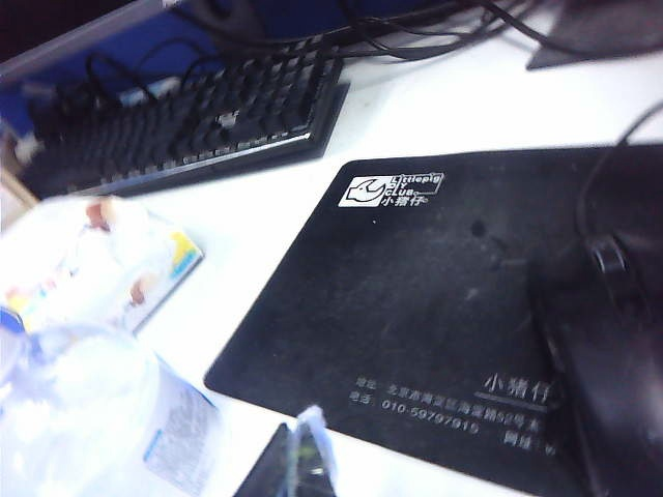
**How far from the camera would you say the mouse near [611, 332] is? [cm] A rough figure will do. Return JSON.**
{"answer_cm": 17}

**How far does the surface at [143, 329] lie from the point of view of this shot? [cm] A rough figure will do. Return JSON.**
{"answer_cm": 33}

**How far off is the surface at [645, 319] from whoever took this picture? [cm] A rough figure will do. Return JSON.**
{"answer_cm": 17}

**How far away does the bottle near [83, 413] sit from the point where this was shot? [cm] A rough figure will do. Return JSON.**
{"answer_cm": 17}

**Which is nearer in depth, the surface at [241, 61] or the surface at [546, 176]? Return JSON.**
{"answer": "surface at [546, 176]"}

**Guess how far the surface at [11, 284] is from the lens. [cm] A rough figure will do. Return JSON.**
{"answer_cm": 30}

